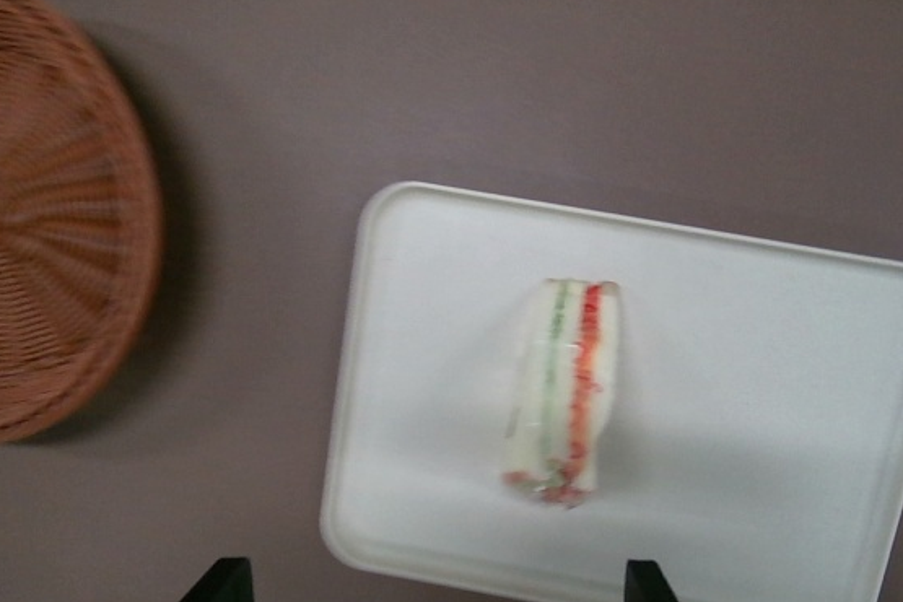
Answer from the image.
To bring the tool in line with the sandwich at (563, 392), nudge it right.
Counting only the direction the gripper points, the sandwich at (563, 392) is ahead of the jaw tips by 23.1 centimetres.
